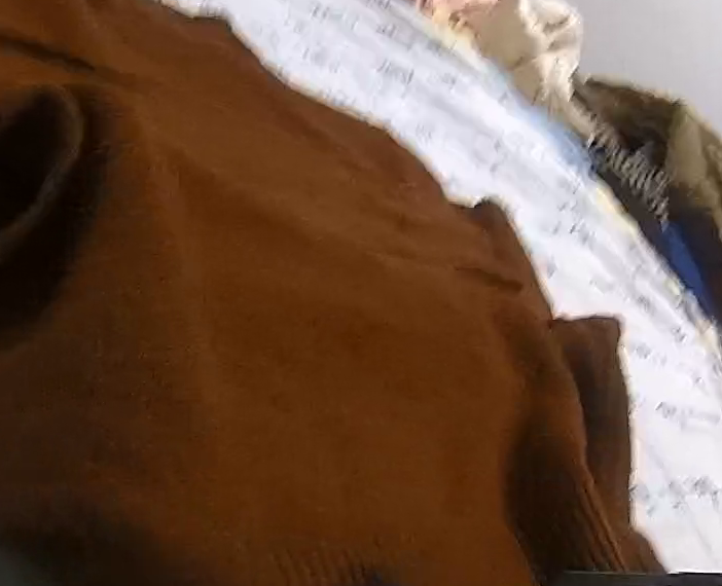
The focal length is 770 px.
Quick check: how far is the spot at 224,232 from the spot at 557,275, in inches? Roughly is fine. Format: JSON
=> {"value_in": 15}
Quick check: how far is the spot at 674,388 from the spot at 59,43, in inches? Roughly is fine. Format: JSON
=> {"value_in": 20}
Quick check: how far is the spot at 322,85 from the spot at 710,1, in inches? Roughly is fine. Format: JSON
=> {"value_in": 83}
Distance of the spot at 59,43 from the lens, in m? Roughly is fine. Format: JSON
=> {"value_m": 0.28}
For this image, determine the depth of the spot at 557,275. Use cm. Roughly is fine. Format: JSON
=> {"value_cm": 56}
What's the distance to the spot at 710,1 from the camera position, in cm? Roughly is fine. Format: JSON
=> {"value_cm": 213}
